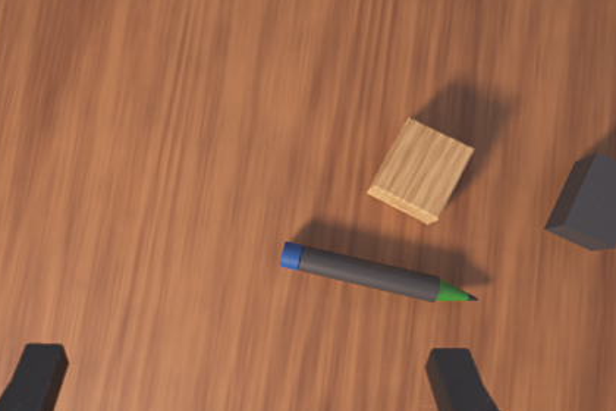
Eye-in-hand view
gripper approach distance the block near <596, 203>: 20 cm
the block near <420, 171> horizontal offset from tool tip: 12 cm to the right
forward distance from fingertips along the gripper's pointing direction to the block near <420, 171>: 23 cm
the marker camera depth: 35 cm
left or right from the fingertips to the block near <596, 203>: right
